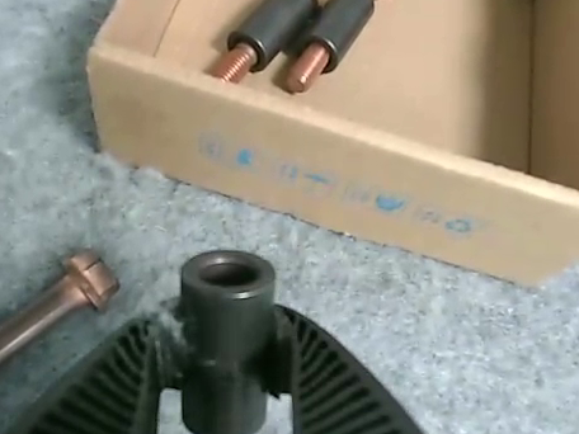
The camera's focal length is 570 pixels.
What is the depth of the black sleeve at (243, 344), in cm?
11.3
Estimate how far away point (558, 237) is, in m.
0.165
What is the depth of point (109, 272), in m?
0.165
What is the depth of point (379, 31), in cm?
23.8
